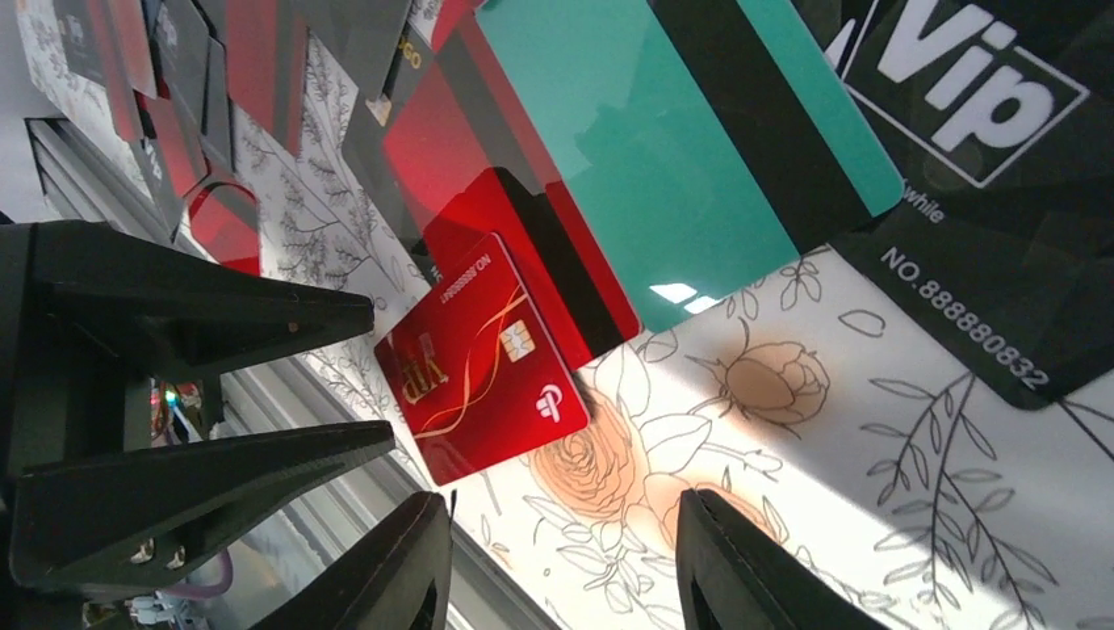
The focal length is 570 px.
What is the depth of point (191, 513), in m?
0.128
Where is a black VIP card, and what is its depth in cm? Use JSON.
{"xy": [980, 82], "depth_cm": 7.4}
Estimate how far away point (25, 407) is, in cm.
12.2
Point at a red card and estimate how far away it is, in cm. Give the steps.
Pixel: (481, 381)
Edges: (437, 286), (515, 455)
Size in the image = √((515 − 437)² + (455 − 286)²) = 186 px
True size ≈ 5.3 cm
Depth = focal length × true size ÷ size in the image = 570 × 5.3 ÷ 186 = 16.2 cm
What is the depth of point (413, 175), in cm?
16.0
